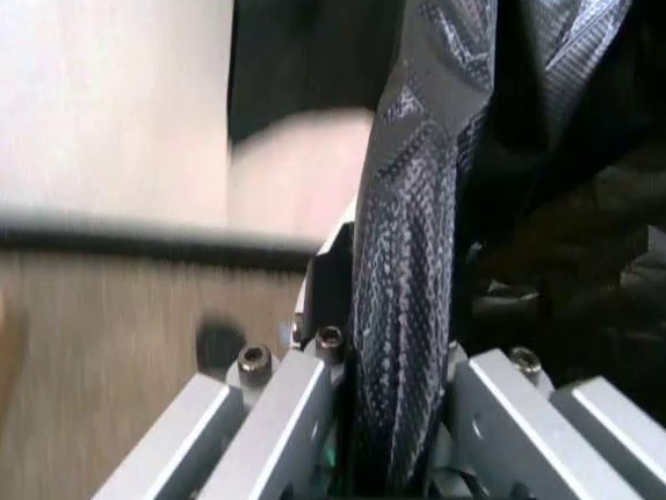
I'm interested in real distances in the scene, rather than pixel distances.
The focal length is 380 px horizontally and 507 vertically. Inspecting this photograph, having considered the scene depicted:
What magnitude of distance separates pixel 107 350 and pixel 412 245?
17.25 inches

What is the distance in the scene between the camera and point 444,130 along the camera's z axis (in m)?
0.088

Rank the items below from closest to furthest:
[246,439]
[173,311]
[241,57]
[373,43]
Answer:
1. [246,439]
2. [241,57]
3. [373,43]
4. [173,311]

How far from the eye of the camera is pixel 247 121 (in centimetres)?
32.4

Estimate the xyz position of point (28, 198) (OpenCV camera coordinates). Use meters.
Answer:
(-0.314, -0.040, 0.382)

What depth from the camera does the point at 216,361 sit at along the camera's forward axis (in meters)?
0.449

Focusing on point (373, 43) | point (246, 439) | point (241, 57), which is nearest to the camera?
point (246, 439)

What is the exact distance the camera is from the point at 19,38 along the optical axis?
295 millimetres

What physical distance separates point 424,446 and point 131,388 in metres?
0.410

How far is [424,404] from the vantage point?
0.270ft

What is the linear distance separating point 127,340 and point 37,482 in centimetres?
12.5

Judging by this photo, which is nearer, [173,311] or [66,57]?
[66,57]

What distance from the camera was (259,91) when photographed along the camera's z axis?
317mm

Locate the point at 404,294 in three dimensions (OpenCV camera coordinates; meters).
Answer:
(0.016, 0.007, 0.084)

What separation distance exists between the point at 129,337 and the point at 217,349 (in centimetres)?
10.0

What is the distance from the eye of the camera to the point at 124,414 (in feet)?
1.285

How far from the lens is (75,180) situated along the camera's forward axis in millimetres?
381

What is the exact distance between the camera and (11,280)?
422 millimetres

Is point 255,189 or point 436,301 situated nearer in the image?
point 436,301

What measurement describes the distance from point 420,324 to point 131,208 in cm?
41.8

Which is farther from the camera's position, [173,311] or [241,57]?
[173,311]

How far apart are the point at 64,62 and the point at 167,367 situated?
0.252m

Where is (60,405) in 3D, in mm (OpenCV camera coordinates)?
(-276, 118, 378)
